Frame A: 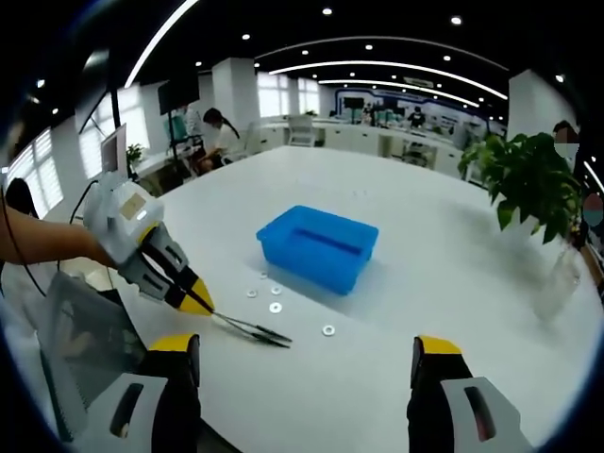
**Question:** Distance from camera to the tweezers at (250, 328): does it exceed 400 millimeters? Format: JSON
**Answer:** {"result": false}

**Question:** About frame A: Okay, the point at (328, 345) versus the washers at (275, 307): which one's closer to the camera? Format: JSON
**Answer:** {"result": "point at (328, 345)"}

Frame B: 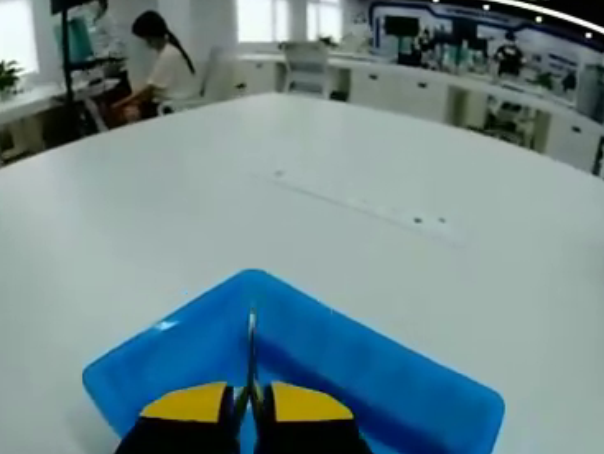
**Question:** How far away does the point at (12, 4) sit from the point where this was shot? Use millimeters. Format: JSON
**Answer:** {"result_mm": 2362}

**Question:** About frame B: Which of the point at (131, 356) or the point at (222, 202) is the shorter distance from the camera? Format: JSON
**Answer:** {"result": "point at (131, 356)"}

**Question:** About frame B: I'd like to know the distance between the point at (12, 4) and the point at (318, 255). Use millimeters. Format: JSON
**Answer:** {"result_mm": 4709}

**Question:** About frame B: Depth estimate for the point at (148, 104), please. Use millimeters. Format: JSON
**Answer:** {"result_mm": 1896}

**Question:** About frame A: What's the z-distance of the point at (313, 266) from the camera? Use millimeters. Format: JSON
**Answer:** {"result_mm": 269}

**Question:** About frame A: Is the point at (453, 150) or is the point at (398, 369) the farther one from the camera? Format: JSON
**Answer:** {"result": "point at (453, 150)"}

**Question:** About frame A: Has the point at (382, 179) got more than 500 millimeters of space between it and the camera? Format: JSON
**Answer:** {"result": true}

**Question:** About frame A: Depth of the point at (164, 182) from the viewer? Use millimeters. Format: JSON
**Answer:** {"result_mm": 2161}

